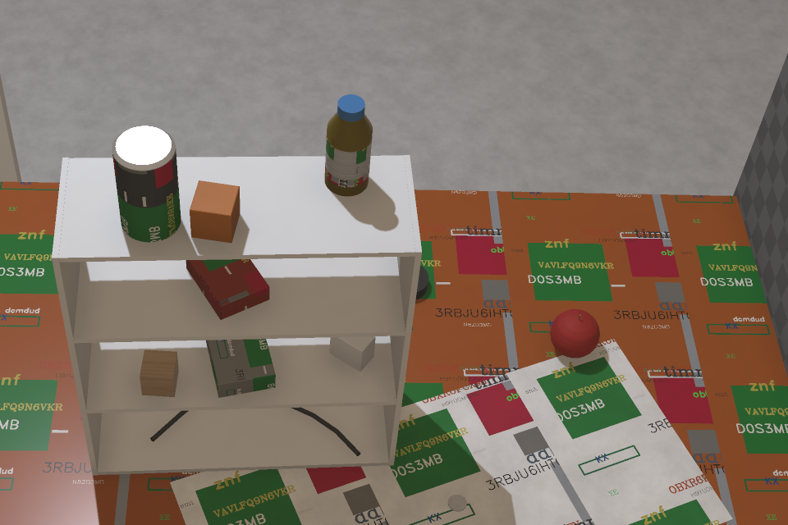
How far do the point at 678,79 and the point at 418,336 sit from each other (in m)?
1.815

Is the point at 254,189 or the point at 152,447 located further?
the point at 152,447

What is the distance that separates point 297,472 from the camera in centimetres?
182.0

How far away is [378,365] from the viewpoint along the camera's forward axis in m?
1.757

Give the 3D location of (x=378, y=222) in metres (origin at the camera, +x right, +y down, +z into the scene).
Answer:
(-0.017, -0.045, 1.524)

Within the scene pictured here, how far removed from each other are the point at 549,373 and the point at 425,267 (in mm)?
263

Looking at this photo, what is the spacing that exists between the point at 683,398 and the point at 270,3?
204.8 cm

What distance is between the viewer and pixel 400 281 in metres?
1.657

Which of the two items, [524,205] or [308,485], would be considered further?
[524,205]

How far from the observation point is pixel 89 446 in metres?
1.741

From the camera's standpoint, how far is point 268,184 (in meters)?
1.550

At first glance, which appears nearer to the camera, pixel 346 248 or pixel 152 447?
pixel 346 248

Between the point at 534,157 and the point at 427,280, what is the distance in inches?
52.98

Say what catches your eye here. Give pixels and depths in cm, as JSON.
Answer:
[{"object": "can", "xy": [147, 184], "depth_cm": 140.5}, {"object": "box", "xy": [229, 285], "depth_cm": 160.4}]

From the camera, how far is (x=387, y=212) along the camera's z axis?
1.535m

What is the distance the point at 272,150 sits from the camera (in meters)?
3.265

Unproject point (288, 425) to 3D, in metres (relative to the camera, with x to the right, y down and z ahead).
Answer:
(-0.146, 0.226, 1.860)

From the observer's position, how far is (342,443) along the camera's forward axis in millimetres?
1848
